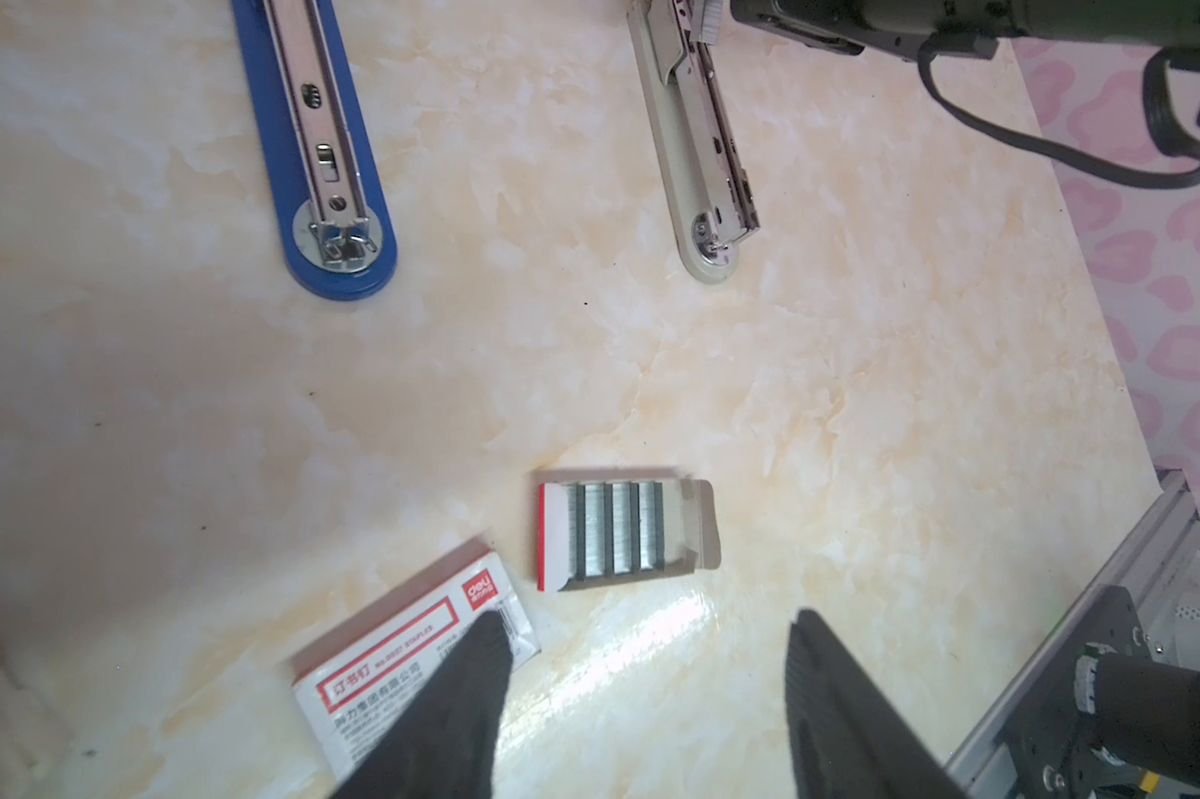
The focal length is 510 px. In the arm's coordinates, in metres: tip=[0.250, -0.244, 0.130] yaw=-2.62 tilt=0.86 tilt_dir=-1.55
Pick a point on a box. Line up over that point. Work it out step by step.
Box: pixel (362, 669)
Spot straight below the gripper: (490, 569)
Error right in the image ≈ -0.039 m
Error up in the image ≈ -0.025 m
Image right, in the arm's axes = (cos(yaw), sin(yaw)) = (cos(-2.62), sin(-2.62)) = (-0.867, -0.498)
Image up, in the arm's axes = (-sin(yaw), cos(yaw)) = (0.498, -0.867)
Move = error right · image right + error up · image up = -0.039 · (-0.867, -0.498) + (-0.025) · (0.498, -0.867) = (0.021, 0.041) m
Goal = tip + move = (0.250, -0.244) + (0.021, 0.041) = (0.271, -0.203) m
Distance to move = √(0.021² + 0.041²) = 0.046 m
Already lined up (within 0.02 m)? 0.046 ≥ 0.02, so no
